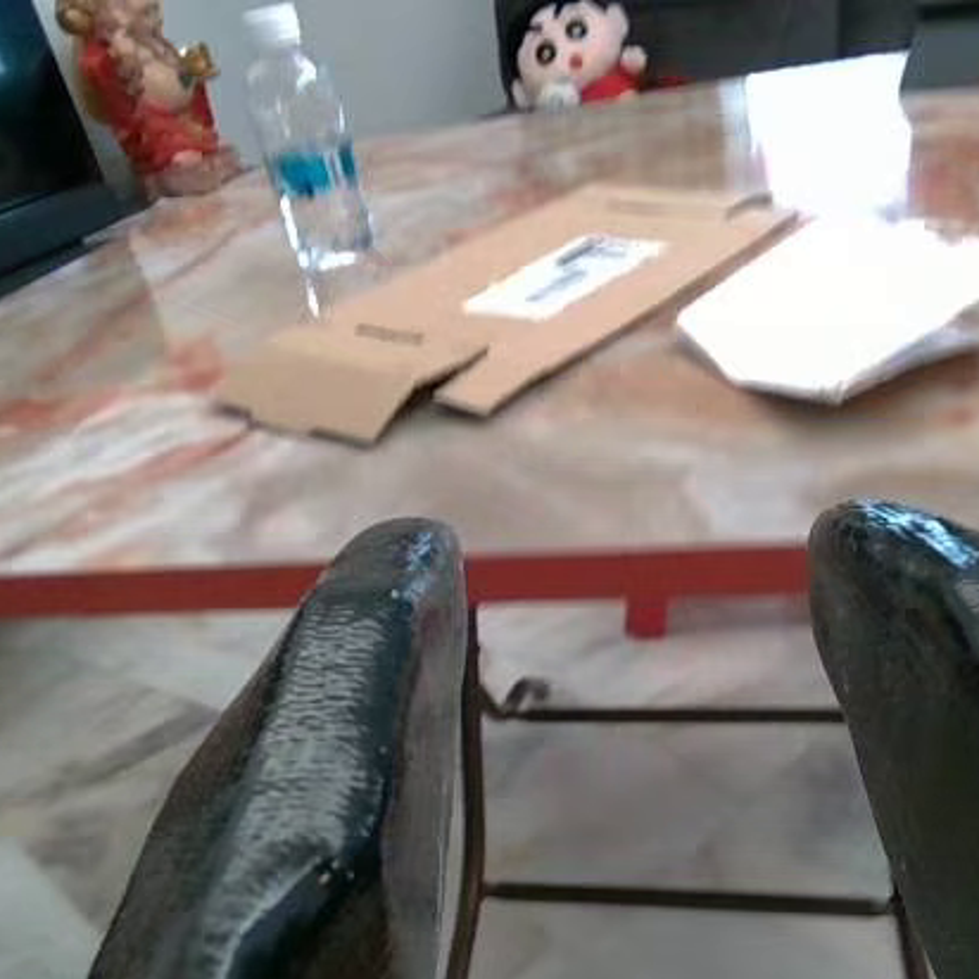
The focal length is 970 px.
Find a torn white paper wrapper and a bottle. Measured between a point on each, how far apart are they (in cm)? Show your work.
Torn white paper wrapper: at (854, 302), depth ≈ 33.3 cm
Bottle: at (293, 100), depth ≈ 53.5 cm
Offset across the image ≈ 29.7 cm
Depth offset = 53.5 - 33.3 = 20.2 cm
Total distance = sqrt(offset across the image^2 + depth offset^2) = sqrt(29.7^2 + 20.2^2) = 35.9 cm
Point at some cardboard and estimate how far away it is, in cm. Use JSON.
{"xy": [488, 319], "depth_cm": 40.9}
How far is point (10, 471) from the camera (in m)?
0.387
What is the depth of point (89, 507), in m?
0.344
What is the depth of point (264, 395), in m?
0.385
